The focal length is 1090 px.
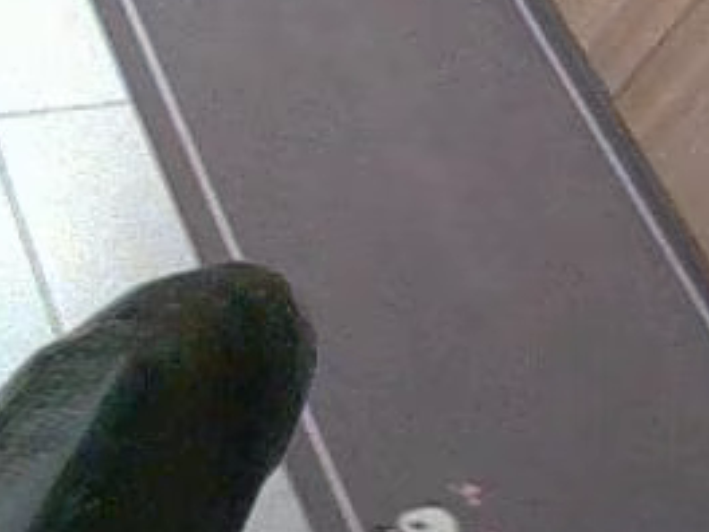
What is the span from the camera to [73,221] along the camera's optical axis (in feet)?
2.894

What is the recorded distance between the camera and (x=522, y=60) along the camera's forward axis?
1.098 metres

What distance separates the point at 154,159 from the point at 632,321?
439mm

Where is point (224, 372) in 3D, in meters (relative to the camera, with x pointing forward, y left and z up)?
(0.090, 0.010, -0.008)

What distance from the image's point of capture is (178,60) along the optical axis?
0.967 m

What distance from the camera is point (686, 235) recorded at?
103.9 cm

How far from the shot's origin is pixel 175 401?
8.0 centimetres

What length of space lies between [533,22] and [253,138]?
0.360 metres

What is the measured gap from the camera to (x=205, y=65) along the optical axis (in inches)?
38.22

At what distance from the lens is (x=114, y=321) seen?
0.276 ft

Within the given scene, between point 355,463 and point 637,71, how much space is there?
0.483 meters

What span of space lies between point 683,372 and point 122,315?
3.084ft

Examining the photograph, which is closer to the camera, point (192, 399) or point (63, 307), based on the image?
point (192, 399)

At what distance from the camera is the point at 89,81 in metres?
0.936

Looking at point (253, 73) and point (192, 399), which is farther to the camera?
point (253, 73)

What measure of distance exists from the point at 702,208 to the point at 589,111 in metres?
0.165

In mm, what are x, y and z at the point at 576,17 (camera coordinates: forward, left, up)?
(1100, -229, 258)

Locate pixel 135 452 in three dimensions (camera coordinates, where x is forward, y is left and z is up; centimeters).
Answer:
(7.4, 1.4, -1.2)

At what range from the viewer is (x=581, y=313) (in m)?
0.960
